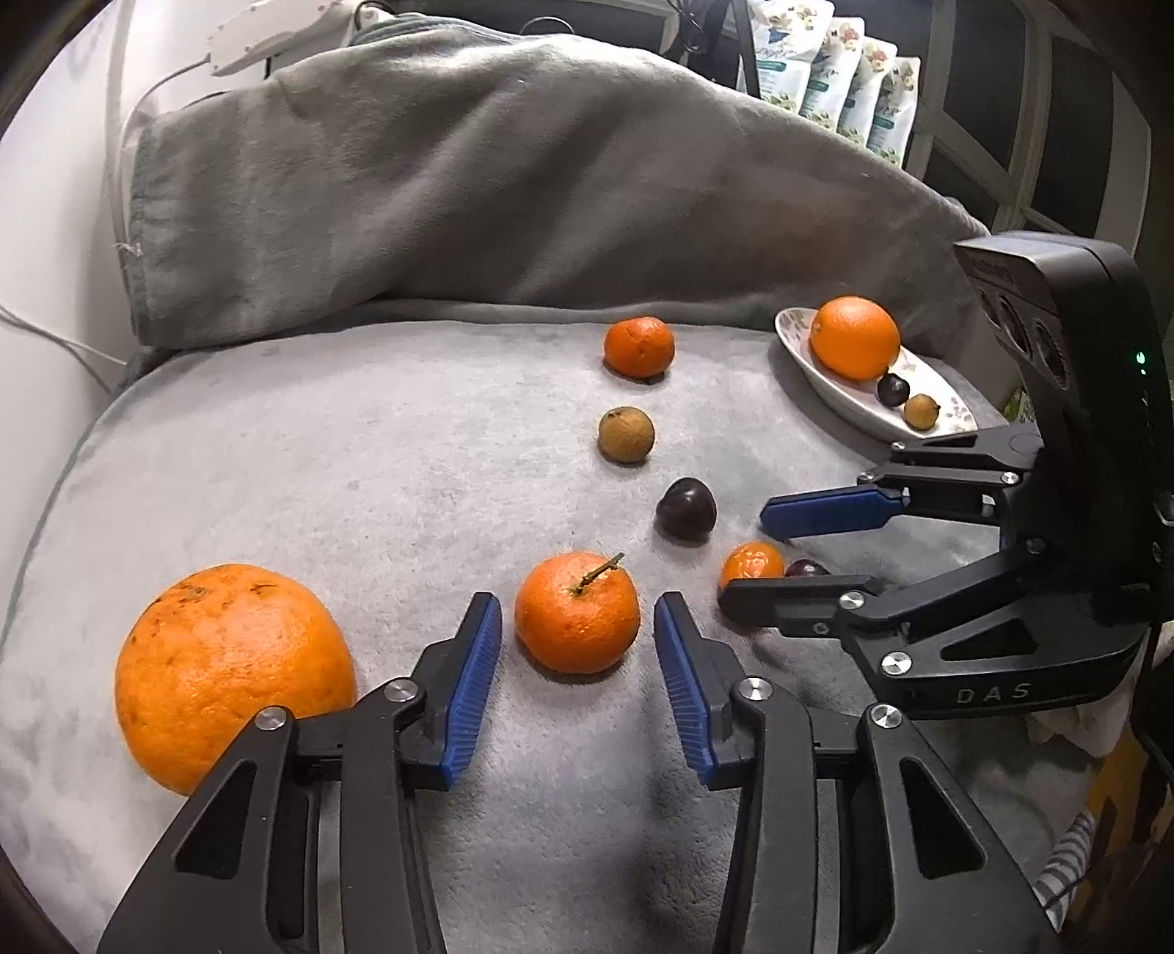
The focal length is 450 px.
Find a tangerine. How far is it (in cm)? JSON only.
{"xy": [577, 607], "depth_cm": 11.9}
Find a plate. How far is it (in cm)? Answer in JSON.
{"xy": [915, 369], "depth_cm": 29.7}
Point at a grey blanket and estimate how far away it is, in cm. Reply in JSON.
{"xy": [438, 166], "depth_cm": 20.5}
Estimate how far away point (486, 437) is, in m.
0.203
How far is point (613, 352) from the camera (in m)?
0.245
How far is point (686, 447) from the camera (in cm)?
21.4
